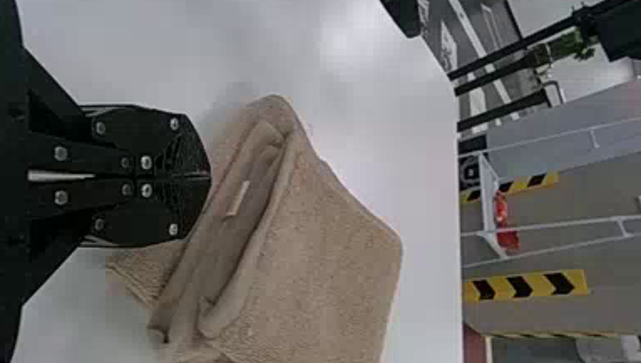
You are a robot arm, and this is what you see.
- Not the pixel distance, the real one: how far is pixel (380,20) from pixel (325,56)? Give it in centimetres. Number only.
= 21.7
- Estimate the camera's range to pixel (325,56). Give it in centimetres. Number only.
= 43.3
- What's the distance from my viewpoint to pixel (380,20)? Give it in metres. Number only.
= 0.592
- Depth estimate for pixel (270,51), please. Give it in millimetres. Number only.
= 359
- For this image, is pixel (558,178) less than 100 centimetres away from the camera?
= no
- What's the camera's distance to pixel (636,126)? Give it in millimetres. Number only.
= 1869
